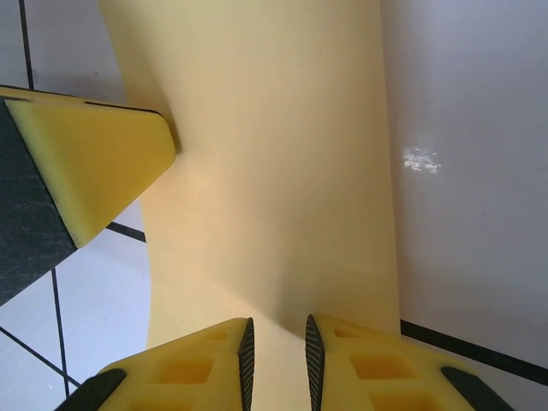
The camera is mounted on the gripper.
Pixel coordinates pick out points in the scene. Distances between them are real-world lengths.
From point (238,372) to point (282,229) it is 4 cm.
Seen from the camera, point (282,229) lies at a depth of 10 cm.
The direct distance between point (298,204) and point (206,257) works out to 4 cm.
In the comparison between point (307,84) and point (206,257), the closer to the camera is point (307,84).
